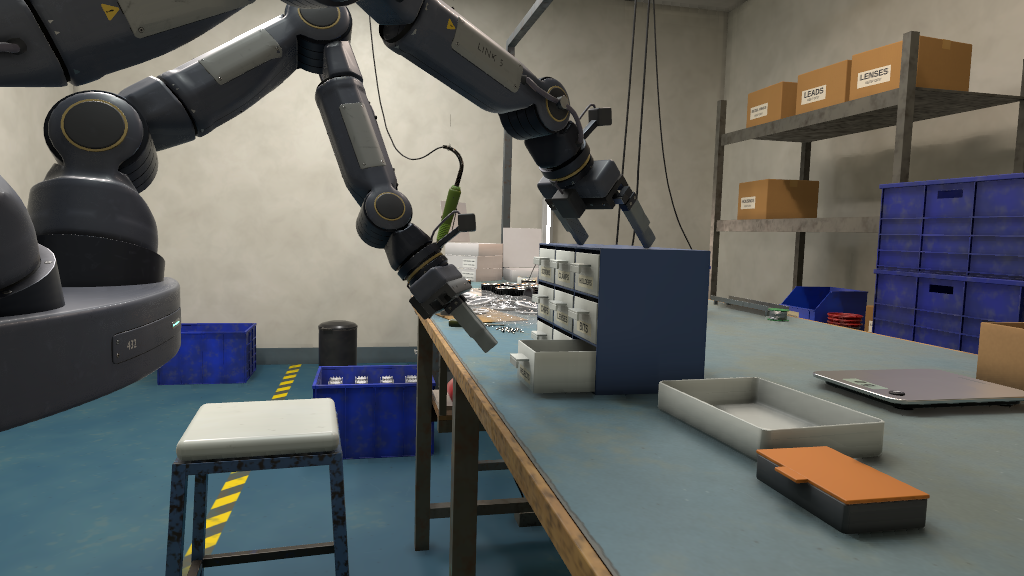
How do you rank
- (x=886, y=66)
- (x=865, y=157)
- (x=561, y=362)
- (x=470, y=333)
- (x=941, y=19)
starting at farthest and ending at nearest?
(x=865, y=157) > (x=941, y=19) > (x=886, y=66) > (x=470, y=333) > (x=561, y=362)

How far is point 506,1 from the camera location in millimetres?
4877

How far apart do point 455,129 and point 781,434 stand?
452.7 centimetres

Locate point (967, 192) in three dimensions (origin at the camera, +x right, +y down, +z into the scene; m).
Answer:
(1.386, -0.291, 2.002)

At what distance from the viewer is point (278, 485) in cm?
253.1

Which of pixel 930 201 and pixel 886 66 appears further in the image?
pixel 886 66

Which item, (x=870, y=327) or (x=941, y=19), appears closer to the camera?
(x=870, y=327)

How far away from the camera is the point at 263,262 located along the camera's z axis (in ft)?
15.323

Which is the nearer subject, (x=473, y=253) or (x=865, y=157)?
(x=473, y=253)

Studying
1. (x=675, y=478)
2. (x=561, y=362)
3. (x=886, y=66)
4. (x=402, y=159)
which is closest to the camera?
(x=675, y=478)

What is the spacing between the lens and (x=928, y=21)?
338.4 cm

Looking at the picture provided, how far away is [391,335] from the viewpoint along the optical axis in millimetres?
4911

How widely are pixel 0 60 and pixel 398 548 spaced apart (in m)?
1.880

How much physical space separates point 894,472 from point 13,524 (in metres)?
2.584

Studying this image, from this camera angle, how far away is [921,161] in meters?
3.419

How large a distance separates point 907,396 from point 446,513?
153.4 centimetres

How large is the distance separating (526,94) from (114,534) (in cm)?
211.3

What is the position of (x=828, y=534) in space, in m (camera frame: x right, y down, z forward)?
(0.223, 0.174, 0.463)

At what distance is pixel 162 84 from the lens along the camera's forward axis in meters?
0.836

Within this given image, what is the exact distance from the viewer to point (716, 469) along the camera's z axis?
1.926ft

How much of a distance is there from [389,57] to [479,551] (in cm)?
373.3

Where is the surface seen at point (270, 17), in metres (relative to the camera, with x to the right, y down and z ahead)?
(-1.666, -1.866, 4.540)

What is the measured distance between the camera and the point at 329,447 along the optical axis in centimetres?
142.7
